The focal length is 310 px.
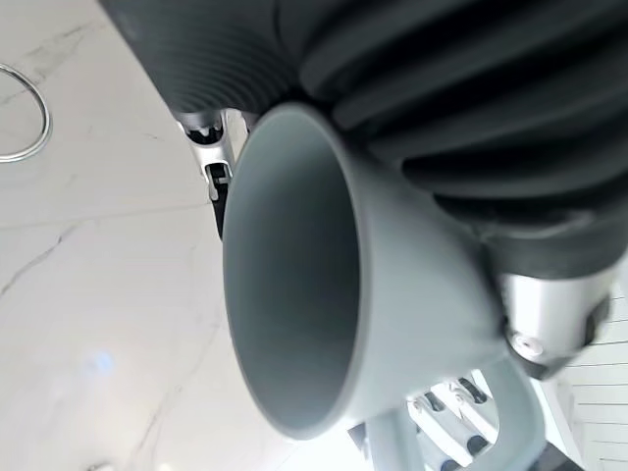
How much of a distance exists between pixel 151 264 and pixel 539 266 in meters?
0.904

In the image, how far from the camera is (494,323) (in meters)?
0.081

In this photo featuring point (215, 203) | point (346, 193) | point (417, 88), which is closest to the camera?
point (417, 88)

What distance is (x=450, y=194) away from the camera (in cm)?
6.0

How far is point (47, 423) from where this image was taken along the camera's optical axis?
59.5cm

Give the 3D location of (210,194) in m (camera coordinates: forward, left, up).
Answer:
(0.158, 0.057, 0.030)

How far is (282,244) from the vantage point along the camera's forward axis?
0.122 meters

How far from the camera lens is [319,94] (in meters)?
0.063

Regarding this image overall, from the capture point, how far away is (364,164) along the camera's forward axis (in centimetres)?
6.3

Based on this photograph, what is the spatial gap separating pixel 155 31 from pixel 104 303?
0.832m

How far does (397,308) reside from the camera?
0.220 ft

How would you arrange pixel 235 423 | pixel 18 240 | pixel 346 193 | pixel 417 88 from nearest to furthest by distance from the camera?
pixel 417 88 → pixel 346 193 → pixel 18 240 → pixel 235 423

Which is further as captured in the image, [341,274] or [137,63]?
[137,63]

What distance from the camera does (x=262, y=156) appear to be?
102mm

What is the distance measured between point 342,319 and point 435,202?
6.6cm

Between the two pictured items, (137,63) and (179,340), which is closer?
(179,340)

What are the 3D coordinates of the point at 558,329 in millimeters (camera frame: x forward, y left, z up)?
(72, -57, -18)

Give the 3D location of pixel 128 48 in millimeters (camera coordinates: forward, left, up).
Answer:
(969, 611, 651)

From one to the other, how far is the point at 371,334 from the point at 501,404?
6.6 centimetres

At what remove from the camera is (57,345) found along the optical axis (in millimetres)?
643

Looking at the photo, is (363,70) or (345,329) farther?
(345,329)

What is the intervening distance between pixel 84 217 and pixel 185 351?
1.370ft
